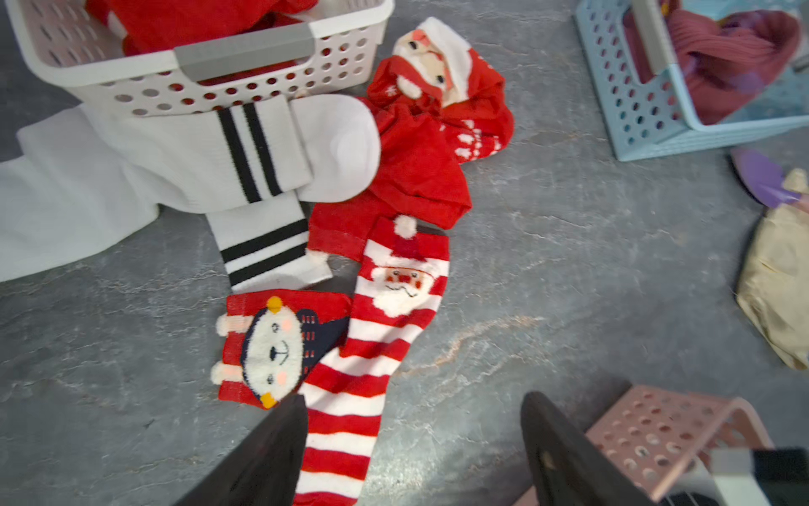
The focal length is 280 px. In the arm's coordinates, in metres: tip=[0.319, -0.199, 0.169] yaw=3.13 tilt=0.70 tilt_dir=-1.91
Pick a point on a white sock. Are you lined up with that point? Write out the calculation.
White sock: at (262, 230)
Going straight down, the gripper lands at: (362, 352)
Error right in the image: about -0.081 m
Error up in the image: about 0.089 m
Image right, in the arm's axes = (cos(yaw), sin(yaw)) = (cos(3.13), sin(3.13)) = (-1.000, 0.012)
Image up, in the arm's axes = (-sin(yaw), cos(yaw)) = (-0.012, -1.000)
Move = error right * image right + error up * image up = -0.081 * (-1.000, 0.012) + 0.089 * (-0.012, -1.000) = (0.080, -0.090) m
Goal = tip + move = (0.319, -0.199) + (0.080, -0.090) = (0.399, -0.289) m
Distance to move = sqrt(0.080^2 + (-0.090)^2) = 0.120 m
Lined up (within 0.02 m)? 0.120 >= 0.02, so no
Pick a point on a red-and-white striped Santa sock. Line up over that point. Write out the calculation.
Red-and-white striped Santa sock: at (405, 262)
Going straight down, the gripper lands at: (362, 352)
Error right in the image: about 0.037 m
Error up in the image: about 0.068 m
Image right, in the arm's axes = (cos(yaw), sin(yaw)) = (cos(3.13), sin(3.13)) = (-1.000, 0.012)
Image up, in the arm's axes = (-sin(yaw), cos(yaw)) = (-0.012, -1.000)
Move = error right * image right + error up * image up = 0.037 * (-1.000, 0.012) + 0.068 * (-0.012, -1.000) = (-0.038, -0.068) m
Goal = tip + move = (0.319, -0.199) + (-0.038, -0.068) = (0.281, -0.267) m
Distance to move = sqrt((-0.038)^2 + (-0.068)^2) = 0.078 m
Lined up before the move (within 0.02 m)? 0.078 >= 0.02, so no
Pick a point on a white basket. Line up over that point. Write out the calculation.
White basket: at (133, 87)
Going straight down, the gripper lands at: (362, 352)
Error right in the image: about -0.147 m
Error up in the image: about 0.153 m
Image right, in the arm's axes = (cos(yaw), sin(yaw)) = (cos(3.13), sin(3.13)) = (-1.000, 0.012)
Image up, in the arm's axes = (-sin(yaw), cos(yaw)) = (-0.012, -1.000)
Move = error right * image right + error up * image up = -0.147 * (-1.000, 0.012) + 0.153 * (-0.012, -1.000) = (0.145, -0.155) m
Goal = tip + move = (0.319, -0.199) + (0.145, -0.155) = (0.464, -0.354) m
Distance to move = sqrt(0.145^2 + (-0.155)^2) = 0.212 m
Lined up before the move (within 0.02 m)? 0.212 >= 0.02, so no
